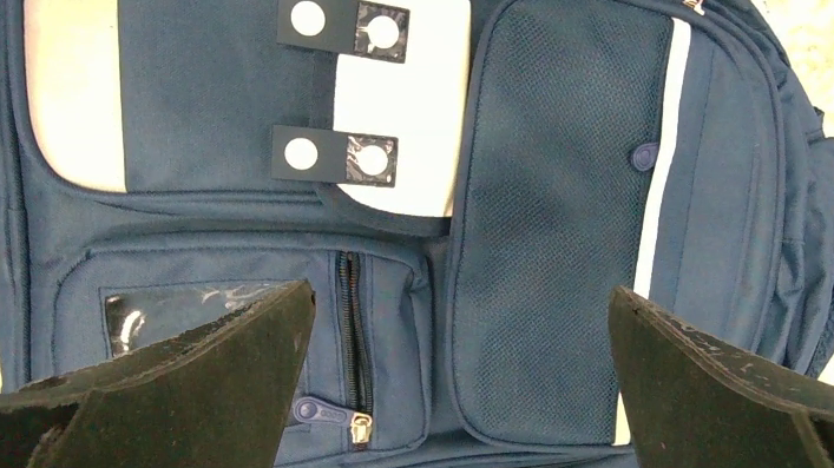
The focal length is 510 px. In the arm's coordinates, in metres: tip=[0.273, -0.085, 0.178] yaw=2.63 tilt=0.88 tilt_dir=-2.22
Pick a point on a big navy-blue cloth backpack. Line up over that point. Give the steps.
Big navy-blue cloth backpack: pixel (547, 245)
Going straight down, the gripper lands at: (432, 263)
Gap right in the image ≈ 0.058 m
Gap up in the image ≈ 0.011 m
Image right, in the arm's axes = (cos(yaw), sin(yaw)) = (cos(2.63), sin(2.63)) = (-0.872, 0.490)
Image up, in the arm's axes = (-sin(yaw), cos(yaw)) = (-0.490, -0.872)
Move = gap right × image right + gap up × image up = 0.058 × (-0.872, 0.490) + 0.011 × (-0.490, -0.872) = (-0.056, 0.019) m
Goal = tip + move = (0.273, -0.085) + (-0.056, 0.019) = (0.217, -0.066) m
Length of the move = √((-0.056)² + 0.019²) = 0.059 m
Already lined up (within 0.02 m)? 0.059 ≥ 0.02, so no
